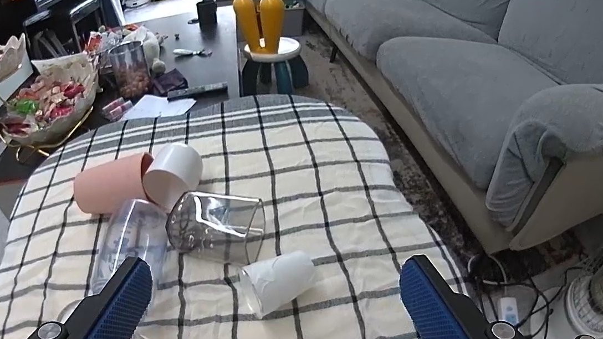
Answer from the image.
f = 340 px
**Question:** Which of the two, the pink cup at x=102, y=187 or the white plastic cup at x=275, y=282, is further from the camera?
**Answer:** pink cup

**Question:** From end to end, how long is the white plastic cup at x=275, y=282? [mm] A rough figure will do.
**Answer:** 70

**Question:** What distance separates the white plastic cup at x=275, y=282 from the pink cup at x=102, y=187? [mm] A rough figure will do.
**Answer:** 241

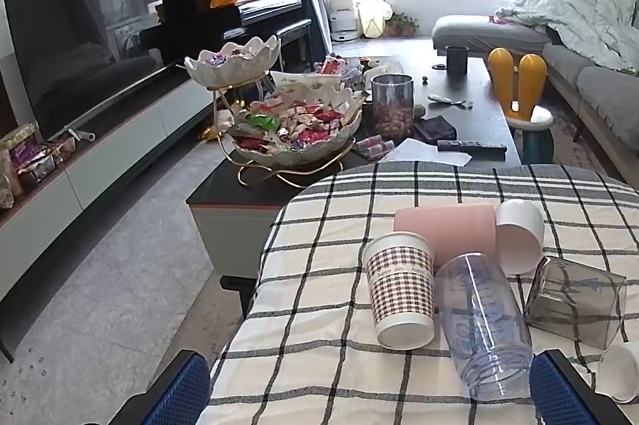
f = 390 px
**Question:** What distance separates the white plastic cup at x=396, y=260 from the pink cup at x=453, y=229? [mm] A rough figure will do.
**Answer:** 75

